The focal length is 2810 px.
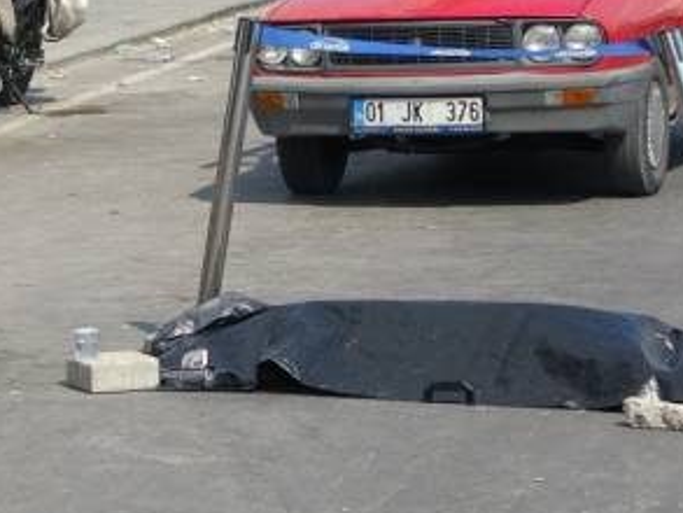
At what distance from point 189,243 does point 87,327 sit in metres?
2.09

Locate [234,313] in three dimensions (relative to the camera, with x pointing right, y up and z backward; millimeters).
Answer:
(-354, -188, -9251)

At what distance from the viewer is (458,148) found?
13088mm

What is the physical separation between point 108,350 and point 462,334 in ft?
4.40

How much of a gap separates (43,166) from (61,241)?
2.61 metres

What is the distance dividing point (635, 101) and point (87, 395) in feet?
14.7

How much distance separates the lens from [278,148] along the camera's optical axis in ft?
44.1

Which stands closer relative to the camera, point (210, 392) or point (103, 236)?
point (210, 392)

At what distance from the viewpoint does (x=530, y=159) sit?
1458cm

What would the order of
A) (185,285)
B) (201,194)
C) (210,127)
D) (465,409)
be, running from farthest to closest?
(210,127) → (201,194) → (185,285) → (465,409)

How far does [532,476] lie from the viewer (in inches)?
304

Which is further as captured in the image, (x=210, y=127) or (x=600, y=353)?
(x=210, y=127)

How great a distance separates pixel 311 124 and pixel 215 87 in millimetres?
5751

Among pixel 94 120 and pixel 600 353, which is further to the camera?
pixel 94 120

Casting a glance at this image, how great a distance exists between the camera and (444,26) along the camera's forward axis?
497 inches

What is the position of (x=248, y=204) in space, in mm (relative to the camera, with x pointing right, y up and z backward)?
(-444, 250, -13354)

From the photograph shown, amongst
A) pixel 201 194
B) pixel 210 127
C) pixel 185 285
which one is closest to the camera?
pixel 185 285

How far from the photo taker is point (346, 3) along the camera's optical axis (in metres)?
13.0

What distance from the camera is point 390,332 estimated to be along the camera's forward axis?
9032mm

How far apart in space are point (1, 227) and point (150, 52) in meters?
8.15

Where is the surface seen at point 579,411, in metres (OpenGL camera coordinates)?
(0.72, -0.47, -8.59)

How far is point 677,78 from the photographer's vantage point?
9.45 metres

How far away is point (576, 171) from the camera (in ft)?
46.4
